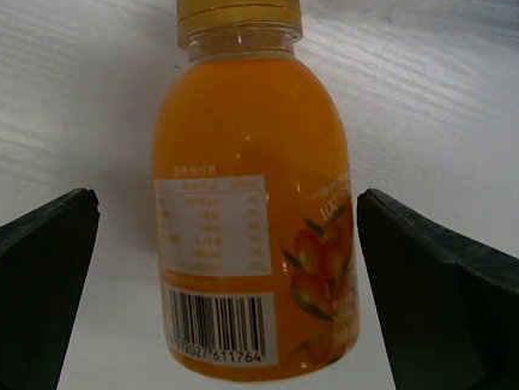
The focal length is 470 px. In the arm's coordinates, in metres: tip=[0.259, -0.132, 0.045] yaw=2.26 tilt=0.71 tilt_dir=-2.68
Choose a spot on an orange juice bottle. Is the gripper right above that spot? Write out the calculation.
Orange juice bottle: at (251, 154)
Where the gripper would land: (227, 199)
Gap right in the picture ≈ 0.003 m
Gap up in the picture ≈ 0.019 m
Picture right, in the arm's axes = (cos(yaw), sin(yaw)) = (cos(2.26), sin(2.26)) = (-0.636, 0.772)
Picture up, in the arm's axes = (-sin(yaw), cos(yaw)) = (-0.772, -0.636)
Move = gap right × picture right + gap up × picture up = 0.003 × (-0.636, 0.772) + 0.019 × (-0.772, -0.636) = (-0.017, -0.010) m
Target = tip + move = (0.259, -0.132) + (-0.017, -0.010) = (0.242, -0.142) m
Distance to move = √((-0.017)² + (-0.010)²) = 0.01972 m
Lined up (within 0.02 m)? 0.01972 < 0.02, so yes
